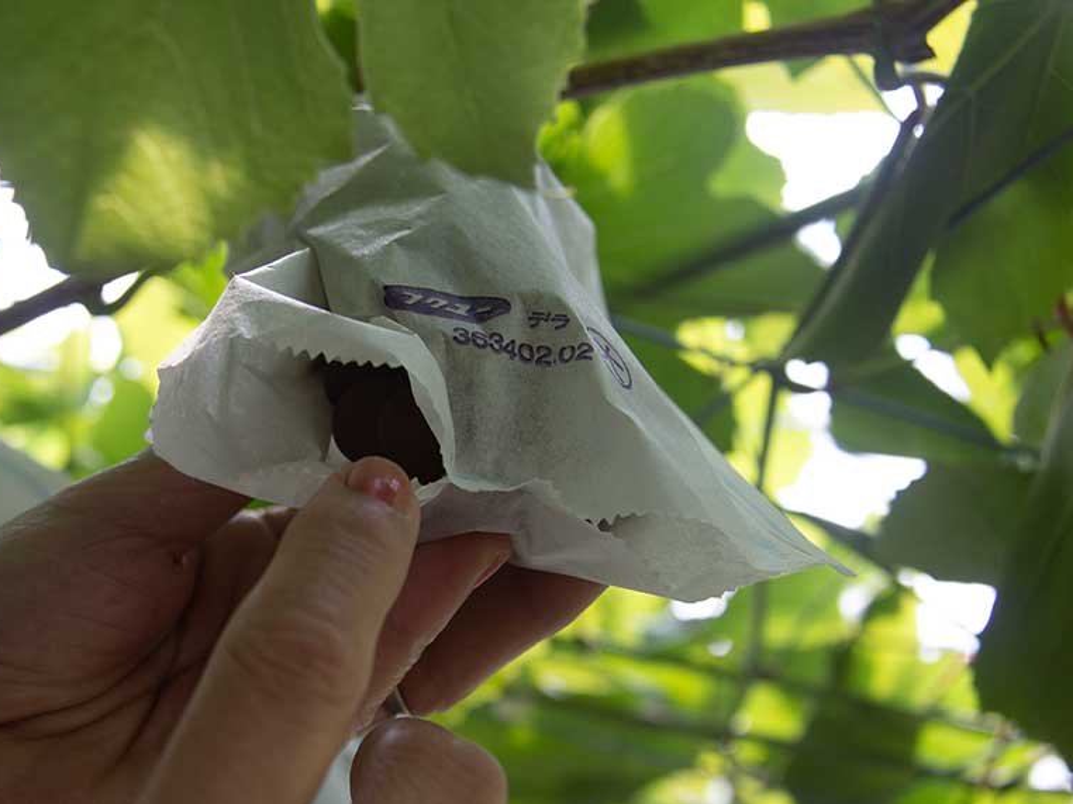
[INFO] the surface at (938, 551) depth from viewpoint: 40.1 centimeters
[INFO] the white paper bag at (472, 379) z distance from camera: 29.1 centimeters
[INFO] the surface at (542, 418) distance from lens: 29.2 centimeters
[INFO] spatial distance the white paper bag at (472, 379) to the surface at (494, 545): 3.7 centimeters
